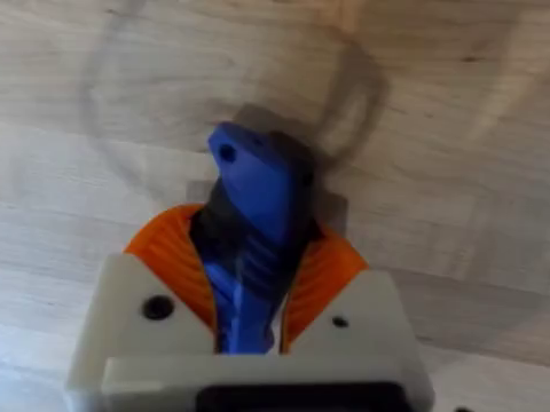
> Estimate how far from the lens the point at (438, 97) is. Measure in inches. Just the number.
7.0
> depth from camera for the point at (455, 56)
Measure in inches. Just the number.
6.7
> What's the camera depth reading for the point at (461, 196) (inches)? Just the number.
7.8
> From this vantage point, how far off is the point at (68, 187) (inches)? Just the number.
8.2
> What's the camera's distance to the point at (68, 144) (inches)? Just the number.
7.8
> Estimate the real-world distance between the point at (461, 196) and the point at (68, 187). Measure in inches. Just the number.
7.5
